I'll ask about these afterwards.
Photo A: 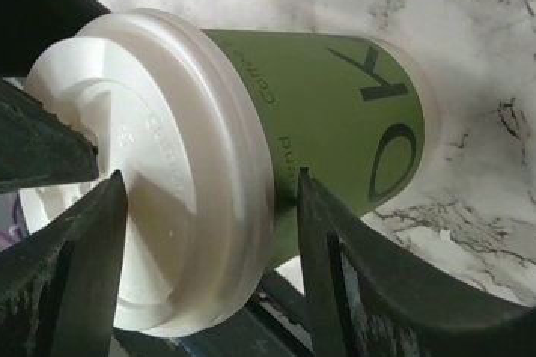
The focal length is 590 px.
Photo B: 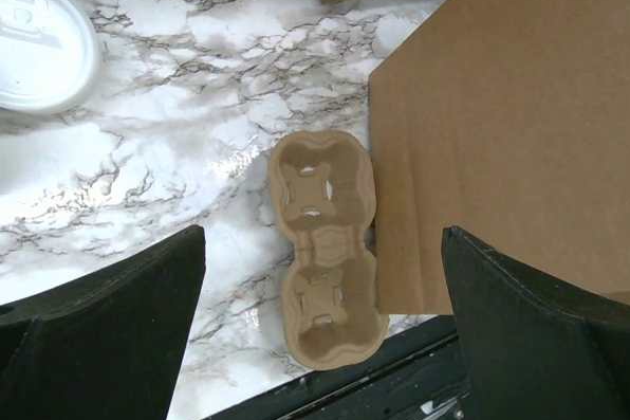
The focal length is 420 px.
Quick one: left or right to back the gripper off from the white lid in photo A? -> Right.
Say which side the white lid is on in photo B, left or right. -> Left.
